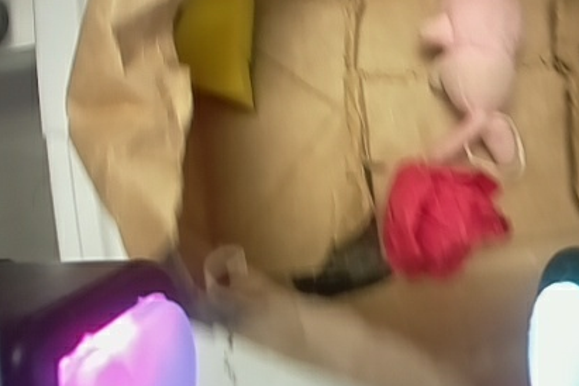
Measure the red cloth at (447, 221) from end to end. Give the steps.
Real span ≈ 4.8 cm
Opposite edges: (438, 278), (456, 167)
Span in the image = √((456 − 438)² + (278 − 167)²) = 112 px
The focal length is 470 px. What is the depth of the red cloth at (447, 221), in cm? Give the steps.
Distance = focal length × real span / span in the image = 470 × 4.8 / 112 = 20.1 cm
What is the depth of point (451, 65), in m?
0.209
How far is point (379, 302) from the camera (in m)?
0.219
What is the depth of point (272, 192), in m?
0.233
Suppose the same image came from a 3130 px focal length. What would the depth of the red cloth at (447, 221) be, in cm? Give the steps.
Distance = focal length × real span / span in the image = 3130 × 4.8 / 112 = 134.1 cm
